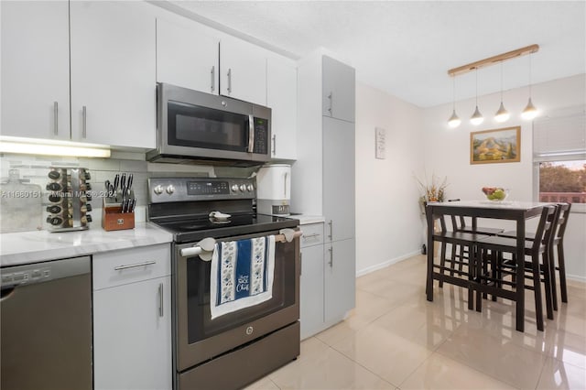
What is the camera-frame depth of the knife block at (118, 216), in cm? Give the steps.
Edge pixels: (108, 198), (108, 231)
Real size across the view ≈ 19.2 cm
Apparent size = 231 − 198 = 33 px
Focal length ≈ 270 px
Distance from the camera = focal length × real size / apparent size = 270 × 19.2 / 33 = 157.1 cm
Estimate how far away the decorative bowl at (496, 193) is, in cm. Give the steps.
Edge pixels: (481, 191), (507, 191)
Real size across the view ≈ 28.5 cm
Apparent size = 507 − 481 = 26 px
Distance from the camera = focal length × real size / apparent size = 270 × 28.5 / 26 = 296.0 cm
